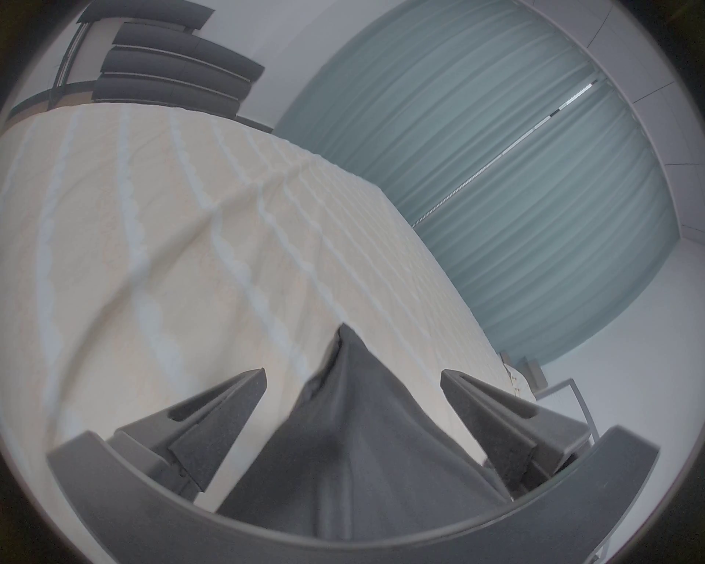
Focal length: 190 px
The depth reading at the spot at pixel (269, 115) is 145.9 cm.
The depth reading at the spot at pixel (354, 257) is 30.7 cm.
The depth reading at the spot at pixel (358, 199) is 55.5 cm.
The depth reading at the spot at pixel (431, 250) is 131.2 cm.
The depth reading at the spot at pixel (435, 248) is 129.7 cm.
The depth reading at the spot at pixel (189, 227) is 12.7 cm.
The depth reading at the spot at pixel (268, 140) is 34.8 cm.
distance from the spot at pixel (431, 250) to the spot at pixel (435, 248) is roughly 3.1 cm
